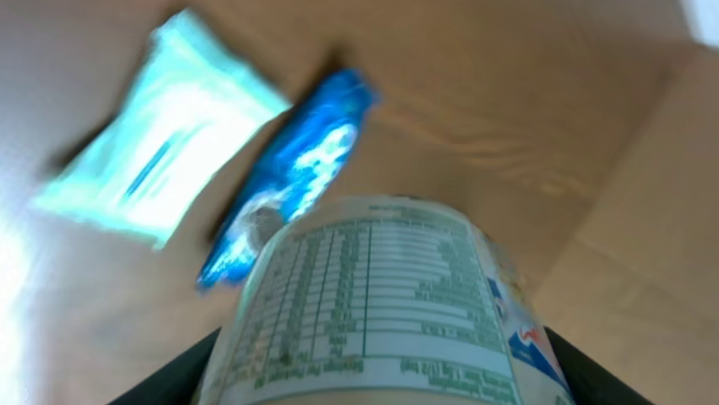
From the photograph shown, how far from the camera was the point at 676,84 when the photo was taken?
0.727 m

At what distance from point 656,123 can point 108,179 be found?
0.887 m

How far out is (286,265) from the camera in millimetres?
80

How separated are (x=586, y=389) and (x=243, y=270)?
0.298 metres

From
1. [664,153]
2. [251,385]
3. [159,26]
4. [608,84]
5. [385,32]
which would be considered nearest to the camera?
[251,385]

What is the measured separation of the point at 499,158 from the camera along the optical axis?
51.8 cm

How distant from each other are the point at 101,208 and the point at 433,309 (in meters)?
0.259

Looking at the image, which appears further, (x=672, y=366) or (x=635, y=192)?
(x=635, y=192)

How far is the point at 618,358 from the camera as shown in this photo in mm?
735

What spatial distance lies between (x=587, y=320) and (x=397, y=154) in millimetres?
636

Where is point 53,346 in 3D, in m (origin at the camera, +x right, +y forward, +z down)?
(-0.229, 0.303, 0.108)

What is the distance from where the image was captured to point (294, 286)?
0.241 ft

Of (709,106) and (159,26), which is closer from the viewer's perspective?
(159,26)

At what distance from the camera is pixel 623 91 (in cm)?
63.3

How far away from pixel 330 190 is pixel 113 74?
19.4cm

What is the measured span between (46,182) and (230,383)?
25.7 cm

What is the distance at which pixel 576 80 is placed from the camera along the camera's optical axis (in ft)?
1.748

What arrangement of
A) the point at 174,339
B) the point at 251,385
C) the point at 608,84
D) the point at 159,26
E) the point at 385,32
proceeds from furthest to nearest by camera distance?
the point at 608,84
the point at 174,339
the point at 385,32
the point at 159,26
the point at 251,385

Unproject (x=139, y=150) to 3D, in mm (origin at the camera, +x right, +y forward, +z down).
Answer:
(-134, 249, -32)

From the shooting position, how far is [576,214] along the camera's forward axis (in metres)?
0.784

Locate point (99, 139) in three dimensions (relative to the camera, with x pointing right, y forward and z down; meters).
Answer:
(-0.156, 0.244, -0.038)

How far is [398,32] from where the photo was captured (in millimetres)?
338

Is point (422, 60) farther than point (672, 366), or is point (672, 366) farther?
point (672, 366)
